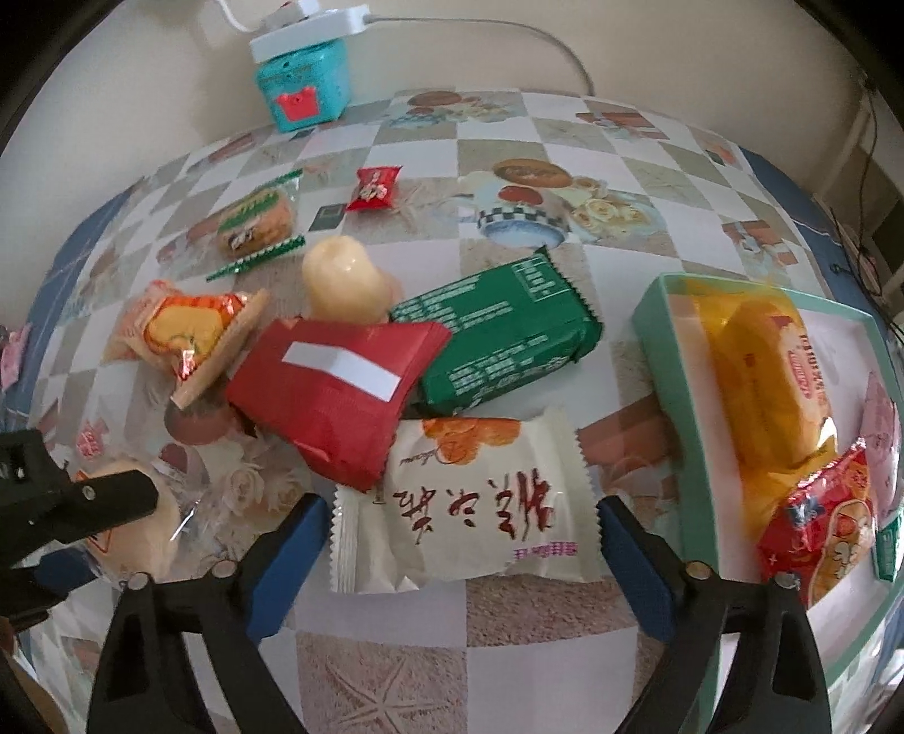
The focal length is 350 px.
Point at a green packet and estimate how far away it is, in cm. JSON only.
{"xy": [503, 339], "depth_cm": 11.8}
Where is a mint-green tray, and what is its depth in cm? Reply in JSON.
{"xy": [661, 339], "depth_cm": 12.2}
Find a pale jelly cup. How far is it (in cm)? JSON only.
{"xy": [345, 283], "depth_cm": 12.4}
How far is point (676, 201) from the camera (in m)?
0.189
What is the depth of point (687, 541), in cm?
10.6
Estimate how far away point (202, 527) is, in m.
0.116
